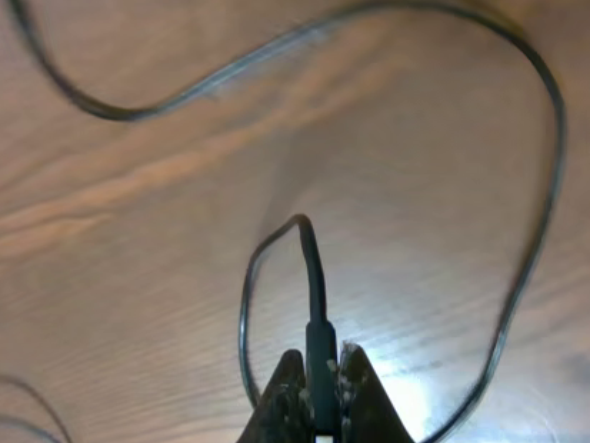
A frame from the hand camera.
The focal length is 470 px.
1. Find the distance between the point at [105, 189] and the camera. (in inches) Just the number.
12.7
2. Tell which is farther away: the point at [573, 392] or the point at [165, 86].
point at [165, 86]
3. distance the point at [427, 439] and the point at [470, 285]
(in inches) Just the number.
3.9
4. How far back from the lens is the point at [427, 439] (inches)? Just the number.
10.9
